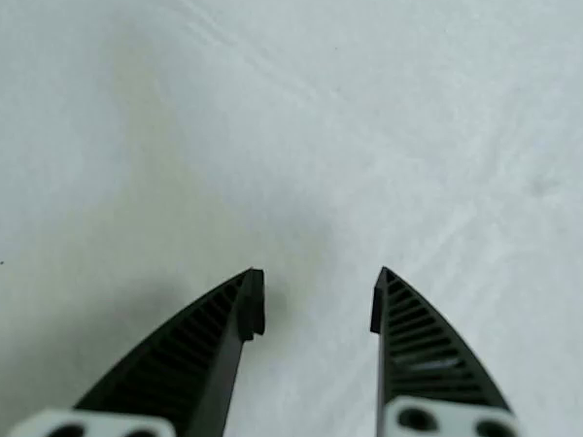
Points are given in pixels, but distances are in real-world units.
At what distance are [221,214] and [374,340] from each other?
0.076 m

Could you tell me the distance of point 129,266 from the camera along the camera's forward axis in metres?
0.168

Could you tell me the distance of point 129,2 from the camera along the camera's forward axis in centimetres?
21.0

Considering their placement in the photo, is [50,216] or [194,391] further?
[50,216]

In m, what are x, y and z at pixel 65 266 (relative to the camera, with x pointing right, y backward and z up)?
(-0.087, -0.168, -0.019)

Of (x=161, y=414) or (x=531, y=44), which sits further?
(x=531, y=44)

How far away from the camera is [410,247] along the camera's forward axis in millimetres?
171

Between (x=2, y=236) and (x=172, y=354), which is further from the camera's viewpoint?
(x=2, y=236)

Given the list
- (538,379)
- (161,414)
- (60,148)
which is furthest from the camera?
(60,148)

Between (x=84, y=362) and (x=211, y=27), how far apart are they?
0.503 feet

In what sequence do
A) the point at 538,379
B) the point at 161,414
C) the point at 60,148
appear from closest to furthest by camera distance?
1. the point at 161,414
2. the point at 538,379
3. the point at 60,148

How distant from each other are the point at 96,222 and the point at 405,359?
133mm

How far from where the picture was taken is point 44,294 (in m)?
0.165

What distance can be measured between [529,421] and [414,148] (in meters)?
0.109

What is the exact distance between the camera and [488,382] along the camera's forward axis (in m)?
0.085

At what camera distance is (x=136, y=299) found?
0.164 metres

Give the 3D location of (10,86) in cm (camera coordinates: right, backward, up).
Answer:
(-12.5, -19.4, 5.9)

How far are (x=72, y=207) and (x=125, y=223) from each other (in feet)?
0.077

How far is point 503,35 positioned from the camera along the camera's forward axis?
203 millimetres

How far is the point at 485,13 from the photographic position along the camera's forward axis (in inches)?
8.17

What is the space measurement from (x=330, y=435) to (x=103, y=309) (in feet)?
0.306

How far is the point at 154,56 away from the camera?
19.9 cm

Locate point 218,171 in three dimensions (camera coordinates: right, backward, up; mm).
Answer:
(-30, -181, 20)
